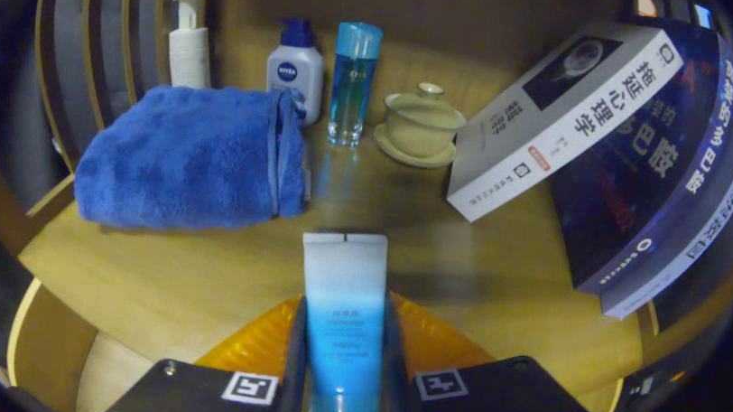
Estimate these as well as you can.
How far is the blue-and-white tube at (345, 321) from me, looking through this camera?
11.8 centimetres
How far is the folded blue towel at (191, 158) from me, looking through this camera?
15.9 centimetres
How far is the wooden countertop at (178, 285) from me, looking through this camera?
14.9 centimetres
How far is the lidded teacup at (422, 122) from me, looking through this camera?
24.0 centimetres
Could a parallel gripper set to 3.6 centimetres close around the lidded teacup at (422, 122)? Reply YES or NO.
NO
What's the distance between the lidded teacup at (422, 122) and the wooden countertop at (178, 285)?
23.1 centimetres
